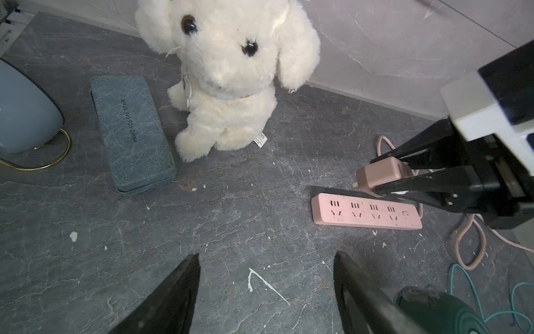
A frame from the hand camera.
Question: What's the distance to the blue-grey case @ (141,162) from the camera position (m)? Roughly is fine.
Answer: 0.23 metres

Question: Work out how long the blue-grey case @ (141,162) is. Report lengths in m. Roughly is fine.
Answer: 0.16 metres

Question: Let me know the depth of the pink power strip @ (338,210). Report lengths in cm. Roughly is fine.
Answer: 31 centimetres

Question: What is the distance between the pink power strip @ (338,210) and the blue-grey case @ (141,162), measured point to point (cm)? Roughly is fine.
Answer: 29 centimetres

